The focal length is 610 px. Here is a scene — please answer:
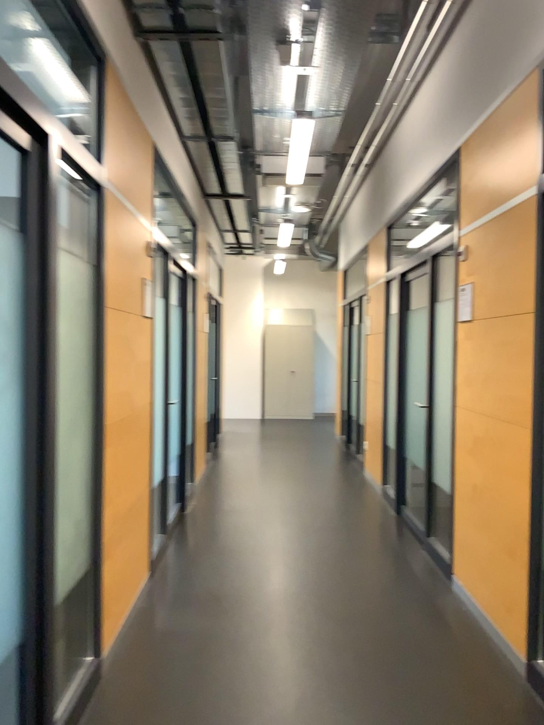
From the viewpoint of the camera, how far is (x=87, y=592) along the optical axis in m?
2.54

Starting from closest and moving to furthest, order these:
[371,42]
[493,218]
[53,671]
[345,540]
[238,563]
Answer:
[53,671] → [493,218] → [371,42] → [238,563] → [345,540]

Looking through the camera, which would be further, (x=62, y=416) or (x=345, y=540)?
(x=345, y=540)

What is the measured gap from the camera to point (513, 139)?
2.79 meters

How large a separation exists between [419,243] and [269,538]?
239 cm

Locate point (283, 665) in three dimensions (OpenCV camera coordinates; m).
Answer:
(0.04, 1.35, 2.68)

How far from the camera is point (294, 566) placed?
391 cm

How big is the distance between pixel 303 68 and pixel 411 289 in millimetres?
1788

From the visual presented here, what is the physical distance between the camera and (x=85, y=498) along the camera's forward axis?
8.05ft

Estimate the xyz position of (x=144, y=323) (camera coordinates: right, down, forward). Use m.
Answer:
(-0.72, -0.21, 3.38)

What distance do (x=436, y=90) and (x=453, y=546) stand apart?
2808 mm

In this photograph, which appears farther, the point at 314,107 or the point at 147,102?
the point at 314,107

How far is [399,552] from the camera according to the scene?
420cm

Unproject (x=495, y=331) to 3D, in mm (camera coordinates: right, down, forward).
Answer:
(1093, -143, 2980)

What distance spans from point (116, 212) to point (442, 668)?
2544 millimetres

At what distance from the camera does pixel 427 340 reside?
170 inches

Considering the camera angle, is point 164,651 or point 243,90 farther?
point 243,90

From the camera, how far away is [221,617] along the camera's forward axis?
3.15 m

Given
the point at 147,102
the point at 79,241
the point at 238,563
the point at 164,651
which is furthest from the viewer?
the point at 238,563

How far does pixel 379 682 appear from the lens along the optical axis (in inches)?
101

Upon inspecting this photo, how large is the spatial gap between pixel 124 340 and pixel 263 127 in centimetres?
270

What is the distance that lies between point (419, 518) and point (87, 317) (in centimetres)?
305

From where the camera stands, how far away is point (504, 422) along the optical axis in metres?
2.87
